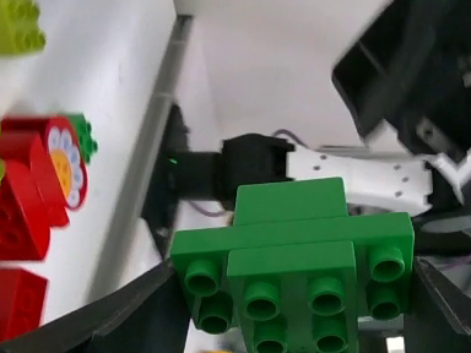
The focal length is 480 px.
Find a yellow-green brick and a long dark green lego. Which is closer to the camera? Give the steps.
Yellow-green brick: at (4, 9), depth ≈ 25.7 cm
Long dark green lego: at (296, 291), depth ≈ 12.1 cm
Depths: 12.1 < 25.7
Closer to the camera: long dark green lego
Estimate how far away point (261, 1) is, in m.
0.715
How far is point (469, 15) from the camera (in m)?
0.265
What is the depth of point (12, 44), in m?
0.265
